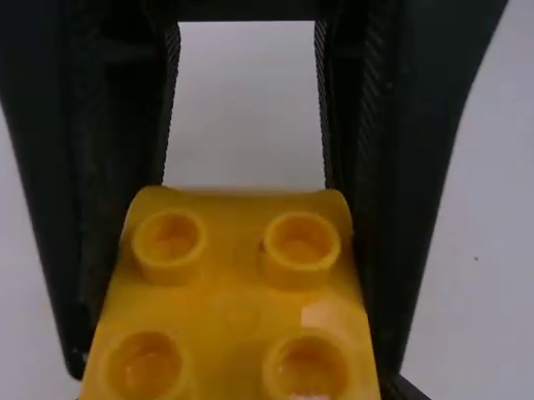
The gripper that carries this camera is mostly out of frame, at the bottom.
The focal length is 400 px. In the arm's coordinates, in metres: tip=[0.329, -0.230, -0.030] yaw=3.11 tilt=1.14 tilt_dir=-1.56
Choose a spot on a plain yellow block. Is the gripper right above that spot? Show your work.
Plain yellow block: pixel (230, 381)
Going straight down, the gripper lands at: (246, 397)
Error right in the picture ≈ 0.001 m
Error up in the picture ≈ -0.015 m, after correcting for the viewing angle (in raw pixels, the point is above the landing spot)
Picture right, in the arm's axes = (cos(yaw), sin(yaw)) = (cos(3.11), sin(3.11)) = (-1.000, 0.032)
Picture up, in the arm's axes = (-sin(yaw), cos(yaw)) = (-0.032, -1.000)
Move = error right * picture right + error up * picture up = 0.001 * (-1.000, 0.032) + (-0.015) * (-0.032, -1.000) = (-0.001, 0.015) m
Goal = tip + move = (0.329, -0.230) + (-0.001, 0.015) = (0.328, -0.215) m
Distance to move = sqrt((-0.001)^2 + 0.015^2) = 0.015 m
Lined up (within 0.02 m)? 0.015 < 0.02, so yes
